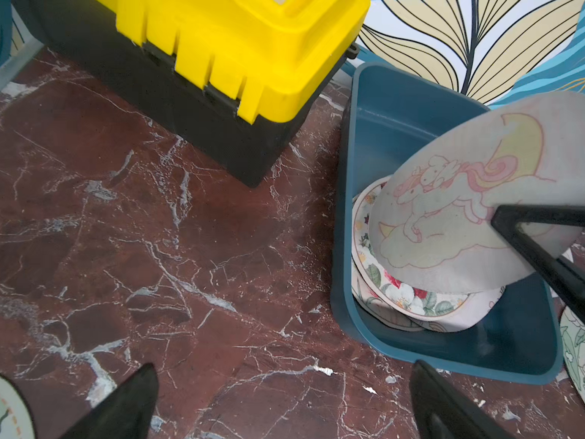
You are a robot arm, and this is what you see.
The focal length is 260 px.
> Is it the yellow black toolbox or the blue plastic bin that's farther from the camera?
The blue plastic bin.
